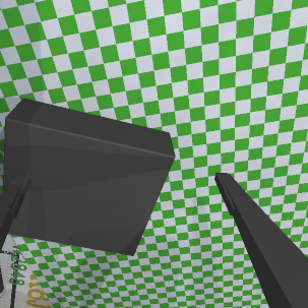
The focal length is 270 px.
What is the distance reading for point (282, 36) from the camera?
0.465 feet

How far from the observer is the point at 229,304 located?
277mm

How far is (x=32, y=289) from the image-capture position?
0.25 metres

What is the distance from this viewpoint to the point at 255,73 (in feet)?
0.50

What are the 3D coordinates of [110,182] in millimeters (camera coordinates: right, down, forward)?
(-25, 16, 151)

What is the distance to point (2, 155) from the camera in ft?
0.55

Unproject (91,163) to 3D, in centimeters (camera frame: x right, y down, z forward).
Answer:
(-3.3, 0.5, 14.3)

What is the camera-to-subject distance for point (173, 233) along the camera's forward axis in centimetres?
21.8

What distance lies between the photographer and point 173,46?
0.458 feet

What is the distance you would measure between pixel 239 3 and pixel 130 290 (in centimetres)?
24.3

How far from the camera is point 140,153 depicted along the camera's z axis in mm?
141

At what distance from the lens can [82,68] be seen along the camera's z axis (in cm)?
14.2

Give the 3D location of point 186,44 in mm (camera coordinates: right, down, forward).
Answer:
(16, -57, 140)
